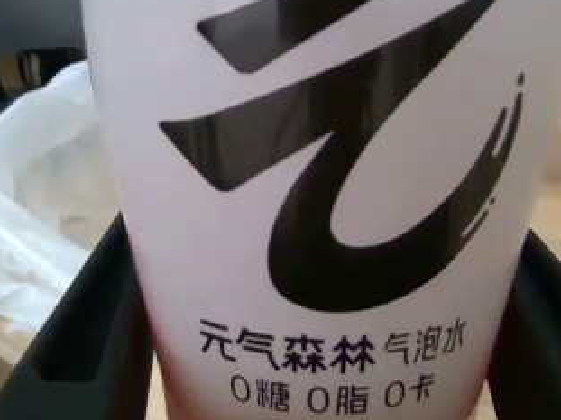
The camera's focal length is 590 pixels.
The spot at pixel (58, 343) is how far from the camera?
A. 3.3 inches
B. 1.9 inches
A.
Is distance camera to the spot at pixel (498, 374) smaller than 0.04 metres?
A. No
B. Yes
A.
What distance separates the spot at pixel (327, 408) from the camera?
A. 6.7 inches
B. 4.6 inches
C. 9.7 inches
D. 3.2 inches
D.
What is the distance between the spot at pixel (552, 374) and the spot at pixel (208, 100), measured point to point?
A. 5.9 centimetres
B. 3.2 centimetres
A.
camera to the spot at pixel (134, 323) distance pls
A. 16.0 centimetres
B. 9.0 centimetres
B.
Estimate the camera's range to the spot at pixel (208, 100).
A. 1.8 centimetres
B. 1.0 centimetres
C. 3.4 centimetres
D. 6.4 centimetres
D.
